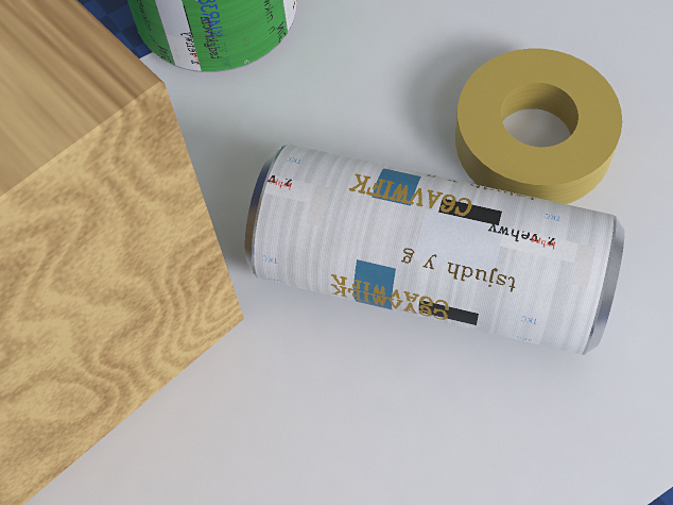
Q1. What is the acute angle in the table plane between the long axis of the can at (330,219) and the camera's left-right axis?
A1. 16°

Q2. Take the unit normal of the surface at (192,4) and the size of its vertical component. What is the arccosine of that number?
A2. 90°

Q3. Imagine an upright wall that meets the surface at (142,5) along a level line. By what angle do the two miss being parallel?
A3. 0°

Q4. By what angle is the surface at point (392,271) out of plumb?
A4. 37°

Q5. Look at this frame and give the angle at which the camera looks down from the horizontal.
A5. 63°

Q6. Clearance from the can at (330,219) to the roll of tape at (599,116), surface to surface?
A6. 0.6 inches

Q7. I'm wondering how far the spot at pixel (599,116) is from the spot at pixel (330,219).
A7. 5.1 inches

